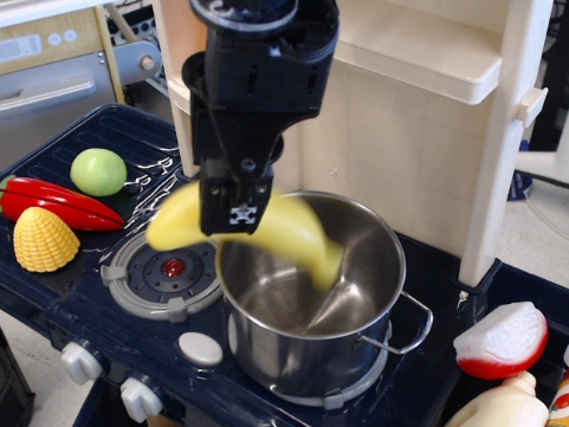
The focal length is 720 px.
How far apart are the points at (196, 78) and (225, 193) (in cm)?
6.6
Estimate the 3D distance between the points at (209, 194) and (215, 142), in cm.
7.2
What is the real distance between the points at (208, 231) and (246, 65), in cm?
7.9
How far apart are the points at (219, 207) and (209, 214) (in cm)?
0.7
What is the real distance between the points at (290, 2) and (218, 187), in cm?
7.7
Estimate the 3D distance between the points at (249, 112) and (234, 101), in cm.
0.8
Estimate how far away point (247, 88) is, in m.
0.284
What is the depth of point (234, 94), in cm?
28.5
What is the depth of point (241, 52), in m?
0.270
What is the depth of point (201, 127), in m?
0.349
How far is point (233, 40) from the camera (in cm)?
26.5
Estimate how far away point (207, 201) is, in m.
0.298
